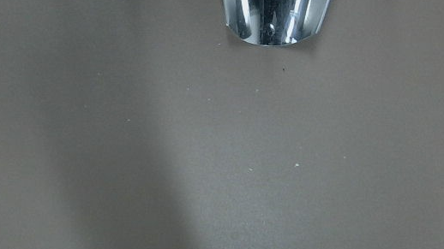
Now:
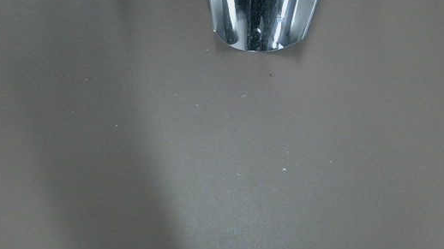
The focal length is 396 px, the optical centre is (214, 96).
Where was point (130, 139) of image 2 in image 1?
[142, 133]
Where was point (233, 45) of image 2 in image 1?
[246, 40]
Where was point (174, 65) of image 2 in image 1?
[186, 59]
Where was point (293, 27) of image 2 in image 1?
[307, 21]
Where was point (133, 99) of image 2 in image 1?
[145, 94]
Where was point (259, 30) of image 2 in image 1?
[272, 25]
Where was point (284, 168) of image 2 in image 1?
[296, 164]
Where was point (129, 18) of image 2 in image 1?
[142, 12]
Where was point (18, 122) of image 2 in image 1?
[31, 116]
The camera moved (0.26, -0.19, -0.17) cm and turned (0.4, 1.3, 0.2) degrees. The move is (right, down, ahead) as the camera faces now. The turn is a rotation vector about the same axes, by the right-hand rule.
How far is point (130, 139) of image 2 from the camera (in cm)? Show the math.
Same point in image 1: (142, 133)
Lens distortion: small
Corrected for the turn = (142, 133) rotated by (-0.4, -1.3, -0.2) degrees = (133, 136)
Parallax in x = 133 - 130 = 3 px, too small to triangulate
Estimated depth ~ 32.3 cm
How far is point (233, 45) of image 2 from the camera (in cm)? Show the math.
Same point in image 1: (246, 40)
Lens distortion: small
Corrected for the turn = (246, 40) rotated by (-0.4, -1.3, -0.2) degrees = (237, 43)
Parallax in x = 237 - 233 = 4 px, too small to triangulate
Estimated depth ~ 30.5 cm
